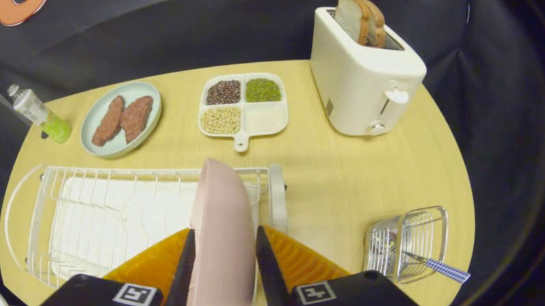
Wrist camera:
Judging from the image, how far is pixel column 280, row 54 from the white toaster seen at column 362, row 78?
Around 0.350m, point to point.
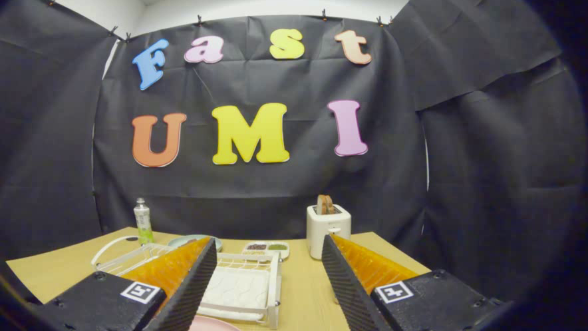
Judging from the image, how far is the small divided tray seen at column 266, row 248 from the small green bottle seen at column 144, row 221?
Around 0.457m, point to point.
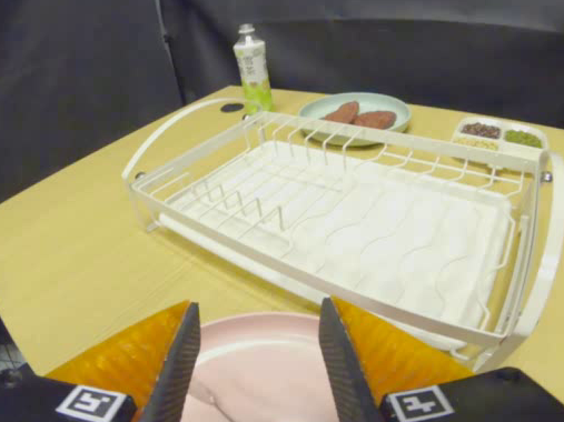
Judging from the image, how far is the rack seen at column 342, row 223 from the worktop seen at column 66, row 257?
Around 0.320m, point to point.
